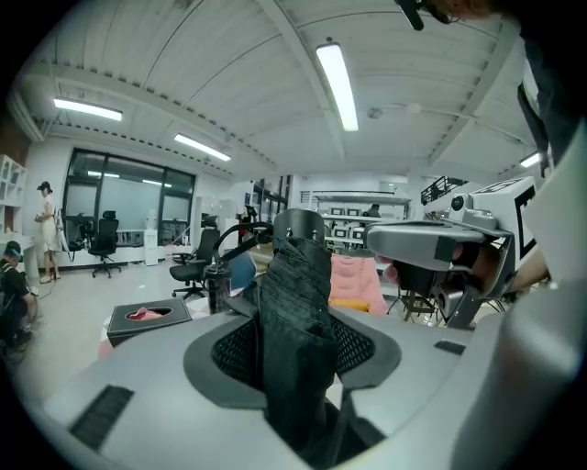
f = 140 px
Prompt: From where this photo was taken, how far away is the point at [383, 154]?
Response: Approximately 97.9 in

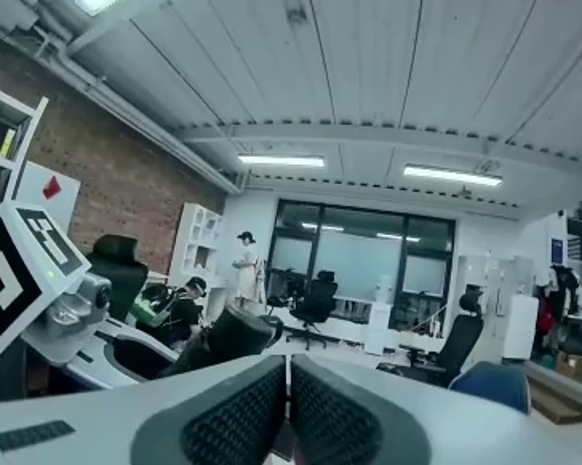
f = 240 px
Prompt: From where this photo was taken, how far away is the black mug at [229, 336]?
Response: Approximately 6.0 in

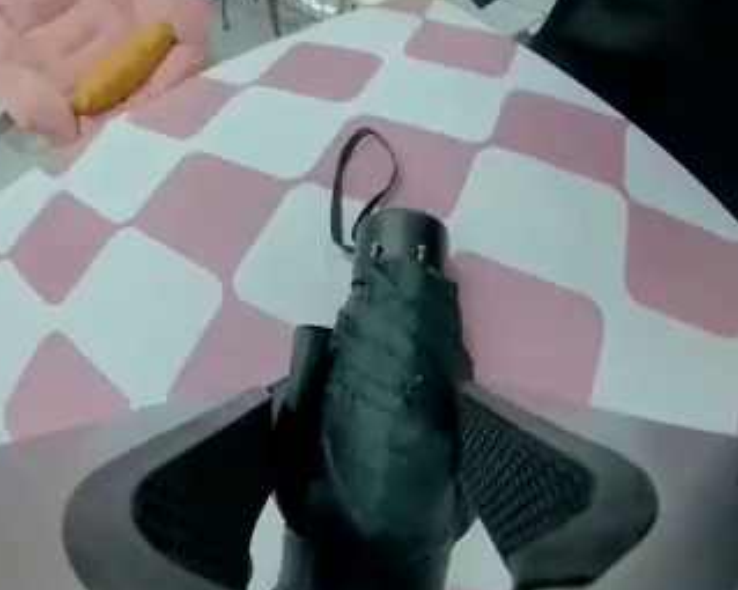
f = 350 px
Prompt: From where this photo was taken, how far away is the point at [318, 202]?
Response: Approximately 7.2 in

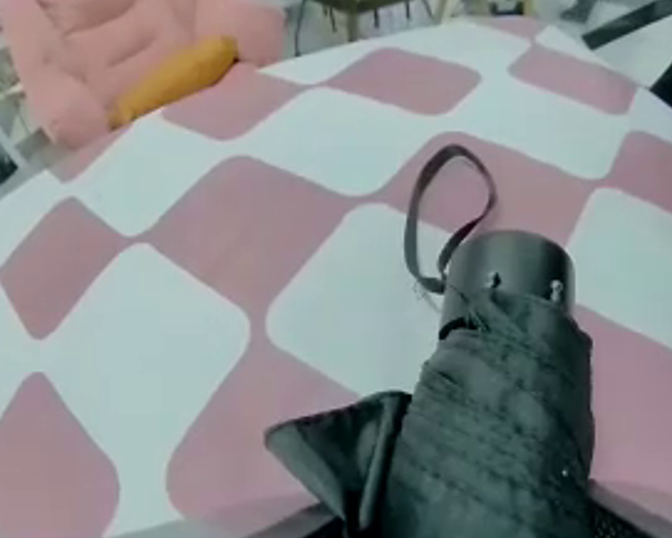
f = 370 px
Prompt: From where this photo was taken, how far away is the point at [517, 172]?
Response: Approximately 6.4 in

